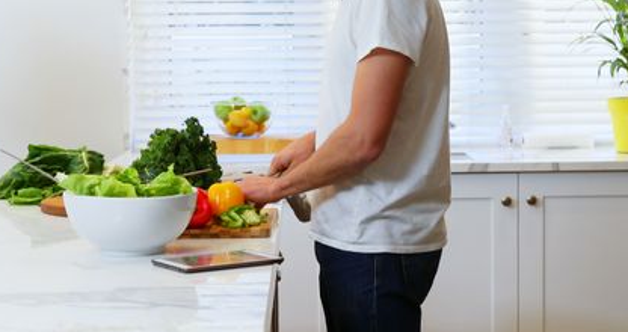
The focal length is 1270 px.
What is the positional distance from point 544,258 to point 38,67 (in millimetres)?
1766

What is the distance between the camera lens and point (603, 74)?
4.27 metres

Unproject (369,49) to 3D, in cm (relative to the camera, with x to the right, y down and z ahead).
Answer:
(10, -21, 224)

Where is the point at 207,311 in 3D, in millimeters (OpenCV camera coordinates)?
(-131, 179, 1563)

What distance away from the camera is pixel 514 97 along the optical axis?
4.28 meters

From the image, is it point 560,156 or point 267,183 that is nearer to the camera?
point 267,183

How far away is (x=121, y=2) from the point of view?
4179 millimetres

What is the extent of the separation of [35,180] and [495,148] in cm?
195

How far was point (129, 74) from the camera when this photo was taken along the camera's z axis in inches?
168

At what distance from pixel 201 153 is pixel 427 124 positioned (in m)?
0.46

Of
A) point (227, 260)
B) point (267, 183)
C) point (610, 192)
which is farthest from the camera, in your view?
point (610, 192)

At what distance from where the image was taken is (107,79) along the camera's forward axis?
422 centimetres

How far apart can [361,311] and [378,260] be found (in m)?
0.11

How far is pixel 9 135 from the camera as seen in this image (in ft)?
13.9

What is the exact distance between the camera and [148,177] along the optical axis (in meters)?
2.33

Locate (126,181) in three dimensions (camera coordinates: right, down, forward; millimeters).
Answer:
(-304, 26, 2063)

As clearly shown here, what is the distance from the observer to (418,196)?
2.34 meters

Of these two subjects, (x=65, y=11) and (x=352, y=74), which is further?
(x=65, y=11)

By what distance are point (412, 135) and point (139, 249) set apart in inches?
24.4

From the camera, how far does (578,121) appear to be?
428 centimetres

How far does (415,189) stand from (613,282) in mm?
1603

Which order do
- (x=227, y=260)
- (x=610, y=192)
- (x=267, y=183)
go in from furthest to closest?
(x=610, y=192) → (x=267, y=183) → (x=227, y=260)

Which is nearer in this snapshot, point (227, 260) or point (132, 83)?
point (227, 260)
